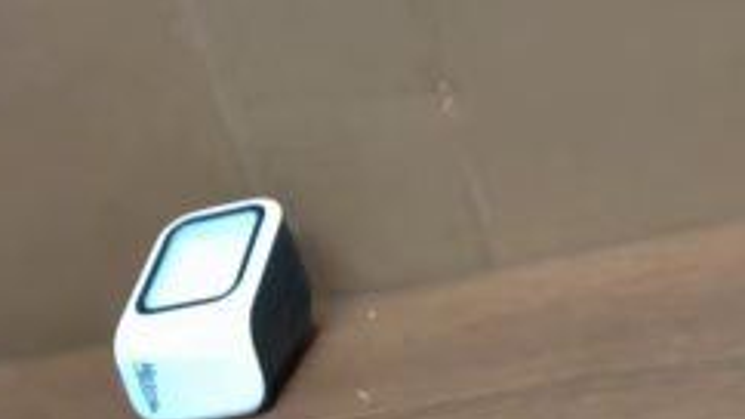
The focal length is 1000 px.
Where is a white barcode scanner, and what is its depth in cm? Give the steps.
Position in the image: (210, 337)
Edge pixels: (116, 334), (309, 295)
Size in pixels = √((309 − 116)² + (334 − 295)²) = 197 px
True size ≈ 11.7 cm
Depth = focal length × true size / size in pixels = 1000 × 11.7 / 197 = 59.4 cm
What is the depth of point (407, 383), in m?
0.555
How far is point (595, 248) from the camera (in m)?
0.647
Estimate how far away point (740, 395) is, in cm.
45.1
